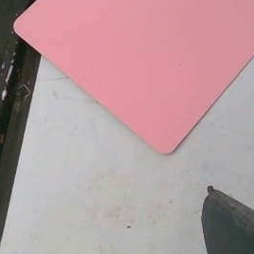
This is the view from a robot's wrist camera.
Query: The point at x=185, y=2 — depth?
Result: About 47.0cm from the camera.
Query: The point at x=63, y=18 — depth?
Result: About 45.0cm from the camera.
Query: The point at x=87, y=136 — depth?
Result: About 42.2cm from the camera.
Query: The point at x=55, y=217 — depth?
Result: About 39.8cm from the camera.
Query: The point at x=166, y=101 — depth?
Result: About 44.0cm from the camera.
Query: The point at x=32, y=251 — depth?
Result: About 38.7cm from the camera.
